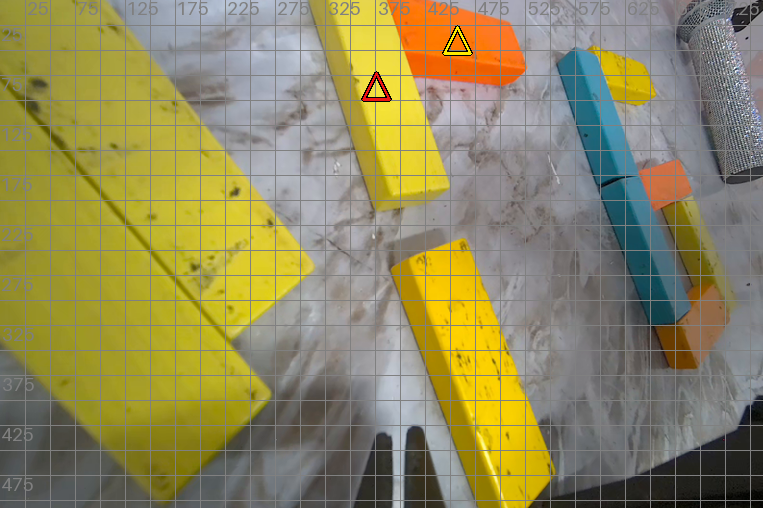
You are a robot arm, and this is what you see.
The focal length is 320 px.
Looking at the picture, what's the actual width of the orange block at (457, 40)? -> 0.035 m
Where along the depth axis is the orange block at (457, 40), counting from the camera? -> 0.154 m
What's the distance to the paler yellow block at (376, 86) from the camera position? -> 0.120 m
